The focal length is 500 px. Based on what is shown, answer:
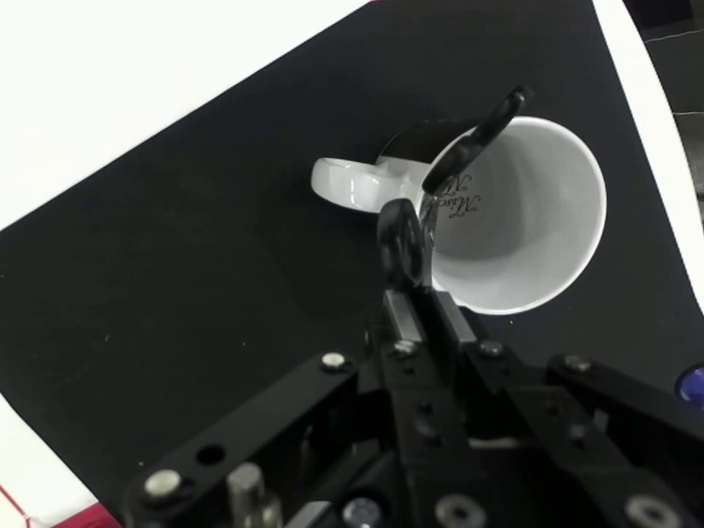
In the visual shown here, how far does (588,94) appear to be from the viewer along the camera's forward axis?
32.0cm

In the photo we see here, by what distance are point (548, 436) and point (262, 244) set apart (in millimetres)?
240

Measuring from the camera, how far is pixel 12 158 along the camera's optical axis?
0.271 m

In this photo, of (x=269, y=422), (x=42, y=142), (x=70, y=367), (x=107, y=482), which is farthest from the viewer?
(x=107, y=482)

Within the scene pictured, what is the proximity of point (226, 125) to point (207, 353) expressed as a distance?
0.144 m

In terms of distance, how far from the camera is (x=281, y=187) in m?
0.302

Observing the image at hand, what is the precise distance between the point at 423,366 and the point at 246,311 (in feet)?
0.724

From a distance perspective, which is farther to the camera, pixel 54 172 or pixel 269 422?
pixel 54 172

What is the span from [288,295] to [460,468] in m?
0.248

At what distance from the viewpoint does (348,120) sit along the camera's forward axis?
0.299 m

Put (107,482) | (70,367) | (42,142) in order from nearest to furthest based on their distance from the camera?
(42,142), (70,367), (107,482)

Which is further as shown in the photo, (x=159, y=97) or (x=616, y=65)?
(x=616, y=65)

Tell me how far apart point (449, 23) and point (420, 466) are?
27.8cm

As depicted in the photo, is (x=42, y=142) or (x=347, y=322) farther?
(x=347, y=322)

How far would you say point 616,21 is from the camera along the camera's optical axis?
0.311 metres

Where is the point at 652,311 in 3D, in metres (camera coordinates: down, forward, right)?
(0.034, 0.372, 0.213)

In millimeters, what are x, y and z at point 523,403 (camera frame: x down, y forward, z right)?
(27, 101, 33)

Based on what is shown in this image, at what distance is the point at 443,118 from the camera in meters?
0.308

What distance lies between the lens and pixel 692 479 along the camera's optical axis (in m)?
0.104

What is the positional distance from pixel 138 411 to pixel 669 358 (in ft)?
1.245

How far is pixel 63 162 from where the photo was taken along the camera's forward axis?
276 millimetres

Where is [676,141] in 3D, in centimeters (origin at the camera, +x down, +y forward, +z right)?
(-8.0, 34.0, 21.0)

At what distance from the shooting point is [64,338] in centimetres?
30.3
